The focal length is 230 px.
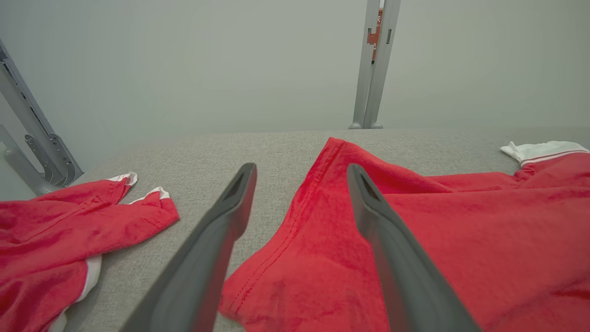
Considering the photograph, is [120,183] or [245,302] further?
[120,183]

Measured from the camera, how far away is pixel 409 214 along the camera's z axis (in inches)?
7.42

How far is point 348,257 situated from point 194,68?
2.036 ft

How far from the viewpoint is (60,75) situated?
1.977ft

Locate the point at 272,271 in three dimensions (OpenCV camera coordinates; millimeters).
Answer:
(-15, 80, 157)

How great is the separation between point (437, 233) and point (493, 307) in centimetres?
5.7

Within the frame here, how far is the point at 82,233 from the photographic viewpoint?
0.189 metres

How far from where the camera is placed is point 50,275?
0.478 ft

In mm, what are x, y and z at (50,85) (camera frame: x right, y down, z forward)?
(-708, -211, 616)

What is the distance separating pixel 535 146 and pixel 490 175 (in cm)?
15.4

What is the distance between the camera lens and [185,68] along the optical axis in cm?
60.3

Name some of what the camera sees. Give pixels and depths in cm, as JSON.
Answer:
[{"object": "red hem", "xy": [285, 239], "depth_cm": 19.5}]

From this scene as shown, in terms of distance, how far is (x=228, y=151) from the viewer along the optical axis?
1.102 ft

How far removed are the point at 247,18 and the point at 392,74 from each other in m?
0.408

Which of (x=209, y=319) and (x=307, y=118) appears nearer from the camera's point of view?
(x=209, y=319)

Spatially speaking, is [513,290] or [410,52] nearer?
[513,290]

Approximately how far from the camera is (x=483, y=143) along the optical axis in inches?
13.25

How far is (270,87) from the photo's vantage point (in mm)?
635
